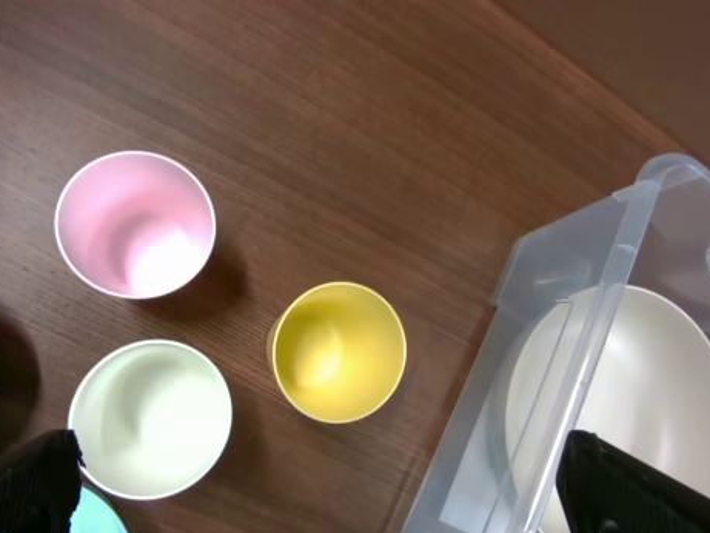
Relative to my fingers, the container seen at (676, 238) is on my right.
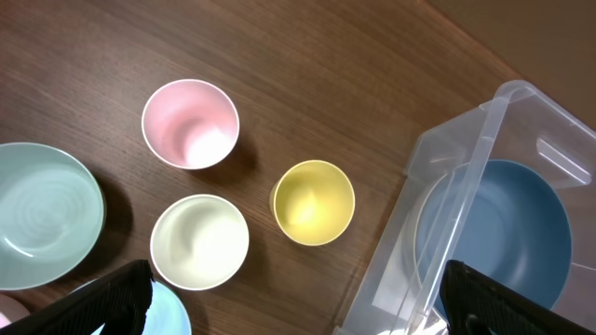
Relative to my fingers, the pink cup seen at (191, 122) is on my left.
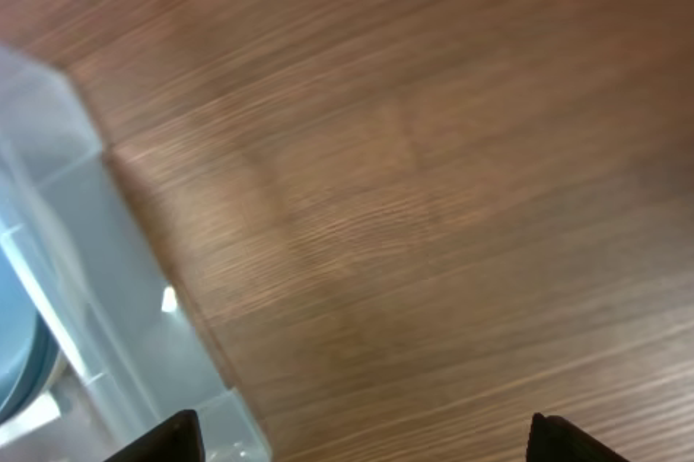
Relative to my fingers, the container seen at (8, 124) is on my left.
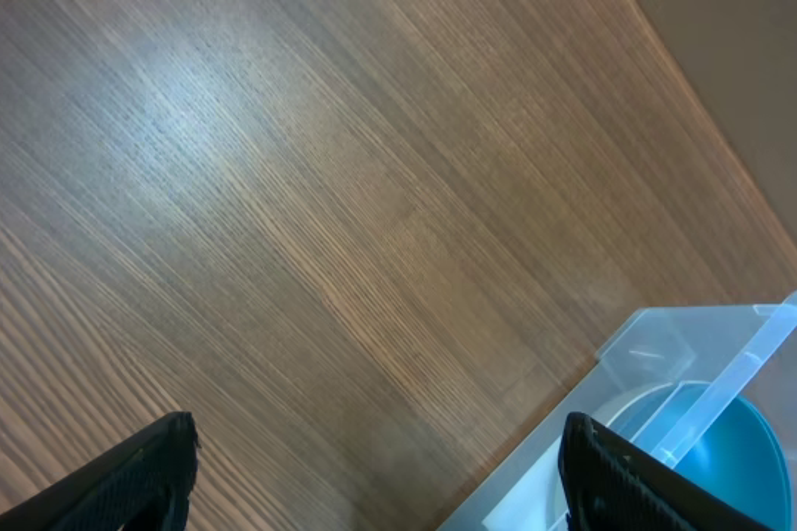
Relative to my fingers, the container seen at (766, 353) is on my right.
